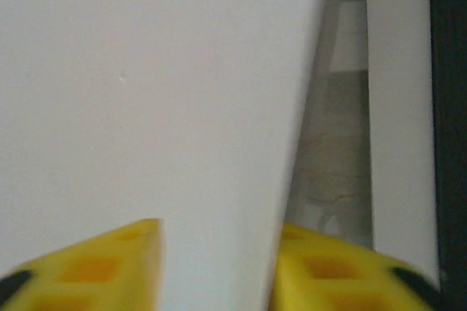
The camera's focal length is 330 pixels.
The lateral move that lines the hand up with the white mat strip at (396, 79) is ten centimetres to the right.
Judging by the wrist camera, the tool tip reaches alignment with the white mat strip at (396, 79) by moving up.
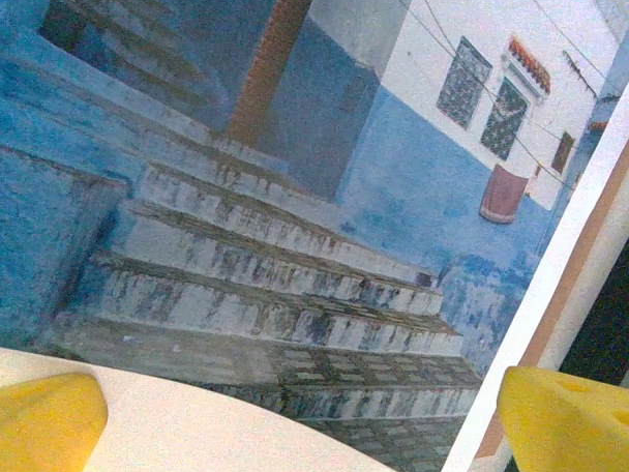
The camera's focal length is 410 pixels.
The lateral move that lines the hand up with the brown strip at (566, 297) is thirteen centimetres to the right.
